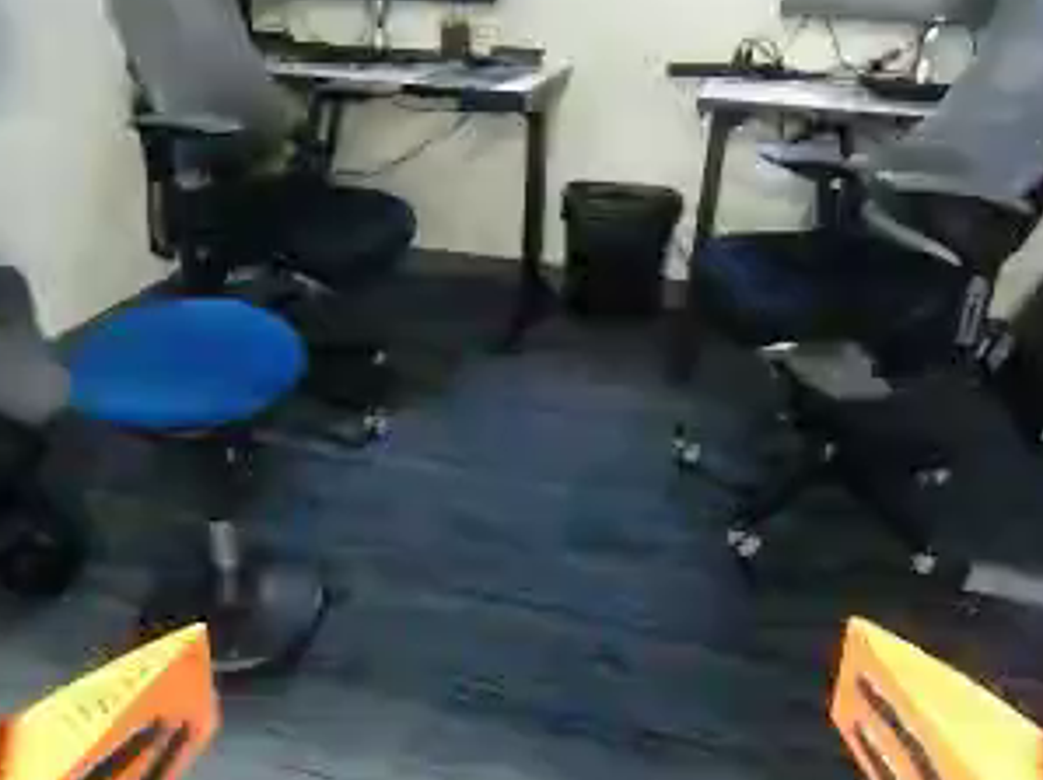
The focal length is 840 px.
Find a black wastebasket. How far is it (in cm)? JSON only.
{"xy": [621, 225], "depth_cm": 257.2}
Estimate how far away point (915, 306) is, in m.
1.487
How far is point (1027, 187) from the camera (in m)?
1.397
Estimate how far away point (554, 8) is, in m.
2.561
